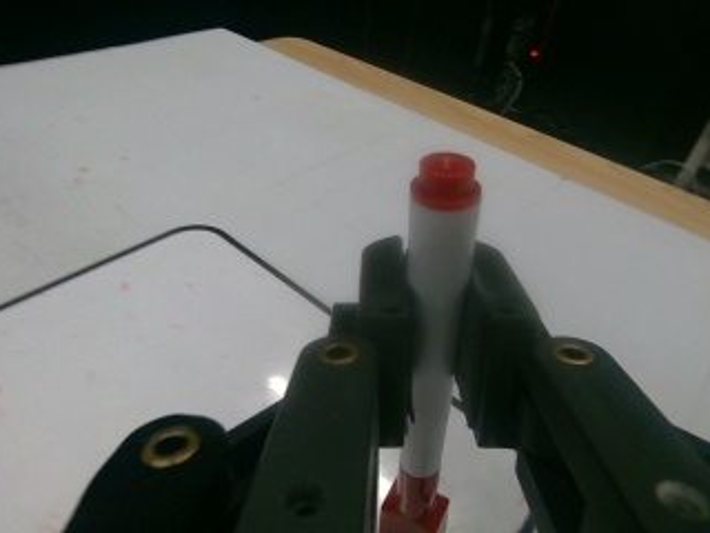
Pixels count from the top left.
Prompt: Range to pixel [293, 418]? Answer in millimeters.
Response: approx. 59mm

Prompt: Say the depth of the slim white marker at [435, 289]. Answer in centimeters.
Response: approx. 8.5cm

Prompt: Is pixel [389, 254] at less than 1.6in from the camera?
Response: no

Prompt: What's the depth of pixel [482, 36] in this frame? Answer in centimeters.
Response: approx. 150.3cm

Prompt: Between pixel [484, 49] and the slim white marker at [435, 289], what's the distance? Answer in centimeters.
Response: approx. 166.9cm

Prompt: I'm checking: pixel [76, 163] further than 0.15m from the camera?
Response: yes

